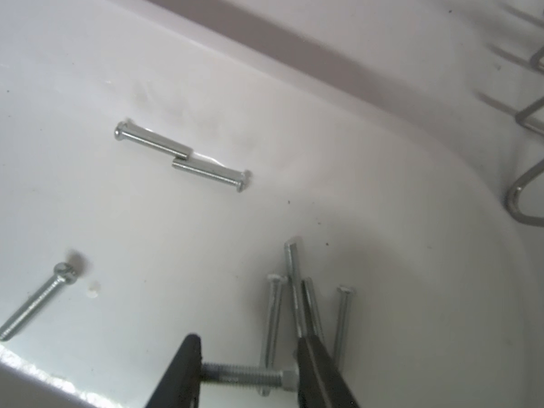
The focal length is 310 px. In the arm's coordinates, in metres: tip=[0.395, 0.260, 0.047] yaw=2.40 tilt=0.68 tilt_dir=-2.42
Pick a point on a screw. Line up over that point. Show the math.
Screw: pixel (63, 271)
Where the gripper would land: (242, 323)
Gap right in the picture ≈ -0.073 m
Gap up in the picture ≈ 0.019 m
Picture right, in the arm's axes = (cos(yaw), sin(yaw)) = (cos(2.40), sin(2.40)) = (-0.737, 0.675)
Picture up, in the arm's axes = (-sin(yaw), cos(yaw)) = (-0.675, -0.737)
Move = gap right × picture right + gap up × picture up = -0.073 × (-0.737, 0.675) + 0.019 × (-0.675, -0.737) = (0.041, -0.063) m
Target = tip + move = (0.395, 0.260) + (0.041, -0.063) = (0.436, 0.197) m
Length of the move = √(0.041² + (-0.063)²) = 0.075 m
Already lined up (within 0.02 m)? 0.075 ≥ 0.02, so no
